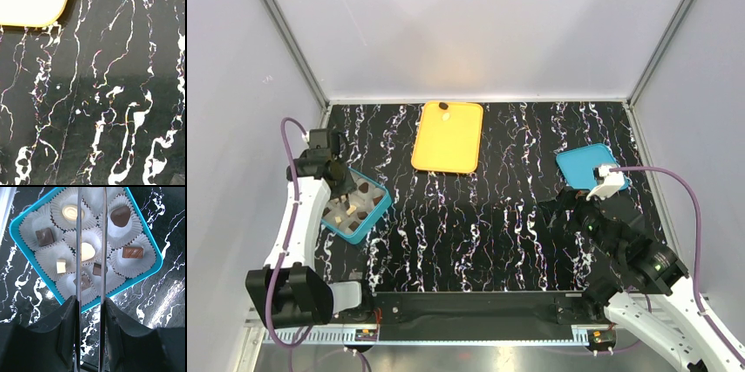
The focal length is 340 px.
> What's the camera's distance to the table at pixel (73, 181)? (in millimetres)
400
> Which one is farther, camera-wise: the point at (92, 35) or the point at (122, 124)?
point at (92, 35)
> Tell me how far into the scene the point at (38, 140) sits, measured from the camera. (in millimetres)
439
> For this image, determine the depth of the point at (173, 33). (in millimetres)
434
